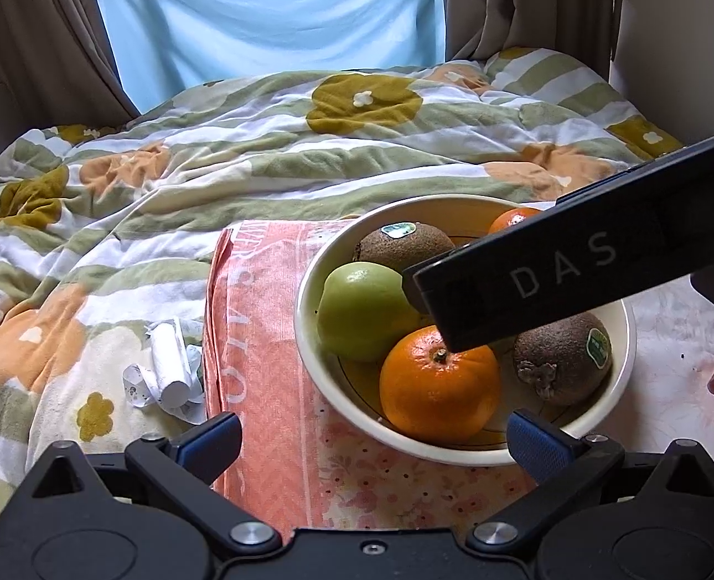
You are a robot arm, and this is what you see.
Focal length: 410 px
the surface at (539, 167) camera range (centimetres): 70.5
depth reading for the surface at (162, 24) (centimetres): 110.4
the surface at (449, 150) camera distance (centimetres): 75.2
true distance the surface at (449, 150) to the surface at (636, 395) (centimetres): 64.3
